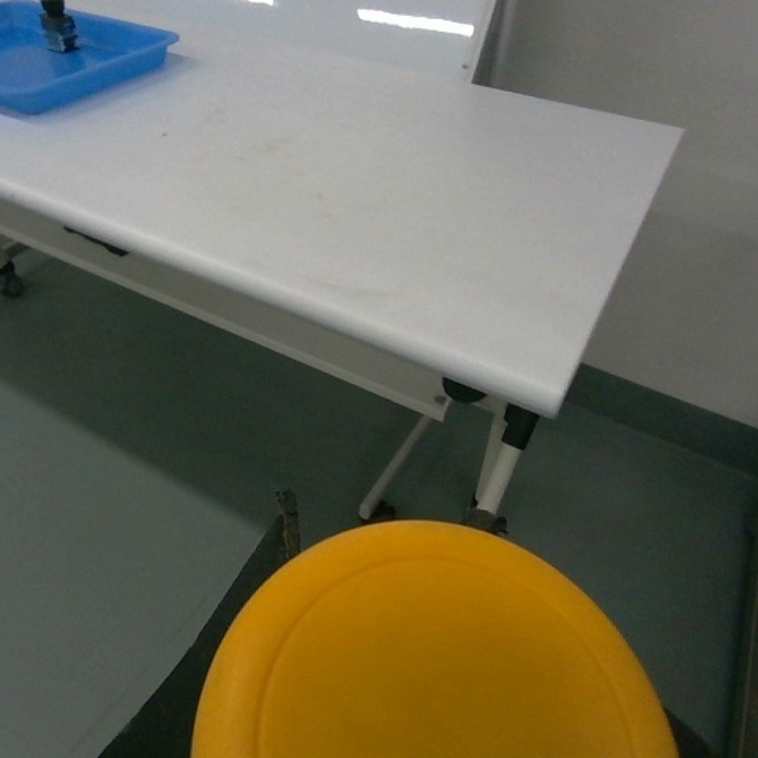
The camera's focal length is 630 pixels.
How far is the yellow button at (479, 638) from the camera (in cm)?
7.1
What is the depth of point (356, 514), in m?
1.19
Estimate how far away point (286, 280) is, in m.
0.46
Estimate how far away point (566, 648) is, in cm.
6.8
